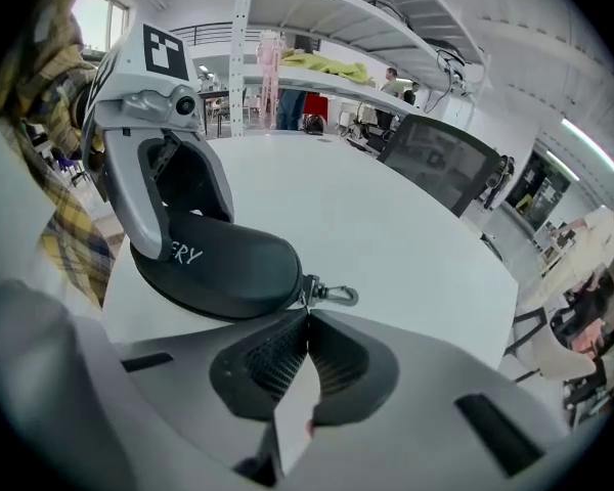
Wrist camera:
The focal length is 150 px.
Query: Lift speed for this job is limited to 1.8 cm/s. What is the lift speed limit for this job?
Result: 1.8 cm/s
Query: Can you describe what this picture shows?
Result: A wide-angle view shows two grey grippers at a white table, with a dark rounded case between them and shelves, chairs and people in the background.
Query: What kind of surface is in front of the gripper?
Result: It is a smooth white tabletop in a busy indoor workspace.
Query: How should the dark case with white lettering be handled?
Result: Hold it gently but firmly around its body, without squeezing hard enough to dent it.
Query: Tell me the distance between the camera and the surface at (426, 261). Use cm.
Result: 18.7
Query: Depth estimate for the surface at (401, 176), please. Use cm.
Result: 37.1
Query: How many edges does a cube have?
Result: Twelve edges
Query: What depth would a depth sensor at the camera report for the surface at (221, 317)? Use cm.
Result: 8.7
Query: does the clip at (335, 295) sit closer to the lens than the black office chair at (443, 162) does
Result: Yes
